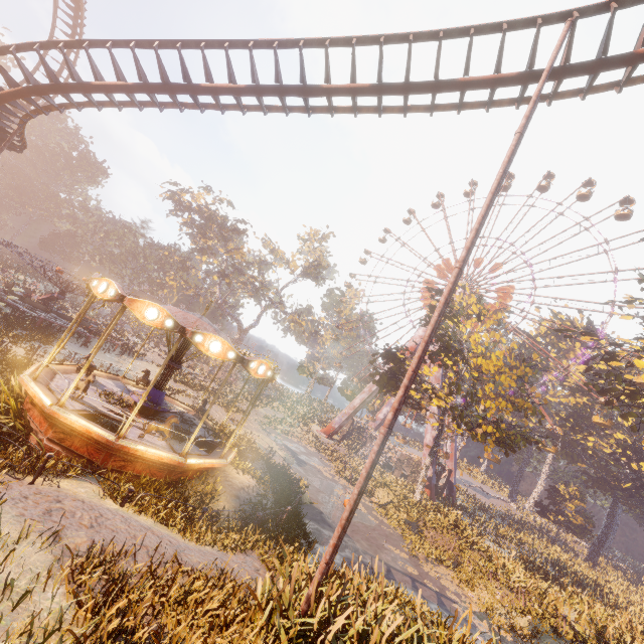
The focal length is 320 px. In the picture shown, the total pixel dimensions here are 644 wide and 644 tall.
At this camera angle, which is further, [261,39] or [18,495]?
[261,39]

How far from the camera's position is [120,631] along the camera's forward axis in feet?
13.3

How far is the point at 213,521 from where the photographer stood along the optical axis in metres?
9.00

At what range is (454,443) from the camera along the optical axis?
39219 mm

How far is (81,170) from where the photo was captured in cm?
6850

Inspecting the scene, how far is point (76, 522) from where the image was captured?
6.19m

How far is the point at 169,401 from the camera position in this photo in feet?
52.1

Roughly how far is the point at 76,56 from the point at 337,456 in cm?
4528

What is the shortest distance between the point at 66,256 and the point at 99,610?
73.0m

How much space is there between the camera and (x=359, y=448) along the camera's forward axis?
142 ft

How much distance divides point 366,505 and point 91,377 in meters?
20.0

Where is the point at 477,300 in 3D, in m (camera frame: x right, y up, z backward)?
(13.32, 1.85, -27.59)

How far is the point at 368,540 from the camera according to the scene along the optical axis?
1666 cm

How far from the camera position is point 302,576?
766 centimetres

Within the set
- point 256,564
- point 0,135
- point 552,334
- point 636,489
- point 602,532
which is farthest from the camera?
point 552,334

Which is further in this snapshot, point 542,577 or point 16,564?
point 542,577

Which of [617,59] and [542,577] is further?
[542,577]

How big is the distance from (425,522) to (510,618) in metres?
8.29

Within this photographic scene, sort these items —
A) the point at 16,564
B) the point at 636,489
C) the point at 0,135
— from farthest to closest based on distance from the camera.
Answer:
the point at 636,489 > the point at 0,135 > the point at 16,564

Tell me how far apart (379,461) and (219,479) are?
1324 inches

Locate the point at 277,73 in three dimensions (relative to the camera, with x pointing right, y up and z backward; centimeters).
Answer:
(-157, 868, -1127)

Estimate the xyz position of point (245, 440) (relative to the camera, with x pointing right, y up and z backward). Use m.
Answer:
(-4.21, -6.47, -17.62)

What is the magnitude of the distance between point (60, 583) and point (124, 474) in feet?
18.2
